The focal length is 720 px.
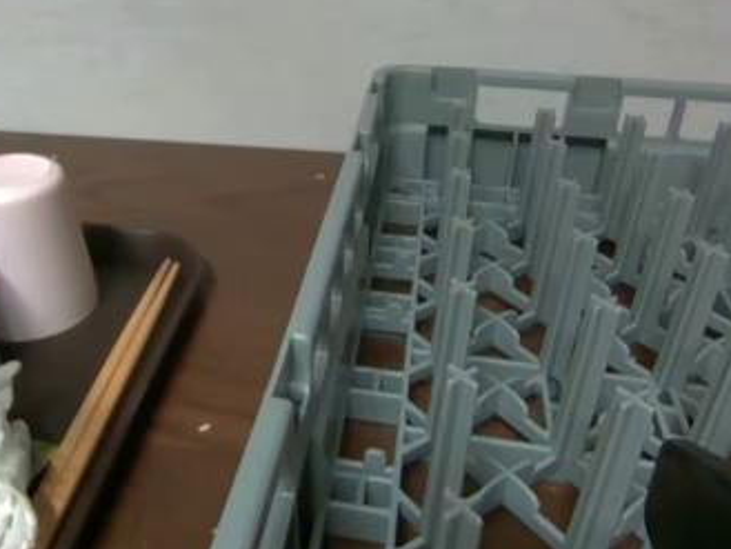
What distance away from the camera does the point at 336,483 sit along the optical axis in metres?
0.290

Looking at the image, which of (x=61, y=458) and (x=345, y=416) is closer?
(x=61, y=458)

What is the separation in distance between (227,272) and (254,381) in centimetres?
10.4

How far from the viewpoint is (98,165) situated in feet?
1.873

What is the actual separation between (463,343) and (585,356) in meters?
0.048

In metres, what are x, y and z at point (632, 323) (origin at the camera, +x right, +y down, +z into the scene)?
(0.143, 0.026, 0.412)

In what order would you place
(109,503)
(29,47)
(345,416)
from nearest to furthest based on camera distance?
(109,503) < (345,416) < (29,47)

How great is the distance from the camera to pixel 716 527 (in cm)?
9.0

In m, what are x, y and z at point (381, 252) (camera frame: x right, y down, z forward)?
(0.008, -0.014, 0.453)

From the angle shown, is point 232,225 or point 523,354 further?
point 232,225

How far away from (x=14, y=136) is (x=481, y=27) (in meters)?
0.412

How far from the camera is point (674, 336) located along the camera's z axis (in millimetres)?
361

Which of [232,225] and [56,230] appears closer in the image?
[56,230]

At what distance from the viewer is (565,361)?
36.0 cm

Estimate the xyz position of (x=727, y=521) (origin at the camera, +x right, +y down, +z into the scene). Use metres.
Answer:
(0.041, 0.028, 0.088)

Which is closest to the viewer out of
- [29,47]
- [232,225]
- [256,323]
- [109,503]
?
[109,503]

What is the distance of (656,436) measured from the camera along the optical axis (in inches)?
13.85

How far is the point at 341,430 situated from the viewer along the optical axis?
318 millimetres

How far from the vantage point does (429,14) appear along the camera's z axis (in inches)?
21.96

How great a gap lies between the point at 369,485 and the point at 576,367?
9.4cm

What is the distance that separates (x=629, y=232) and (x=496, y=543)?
25.2 centimetres

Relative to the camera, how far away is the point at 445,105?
482mm

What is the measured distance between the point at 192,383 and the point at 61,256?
0.308 ft
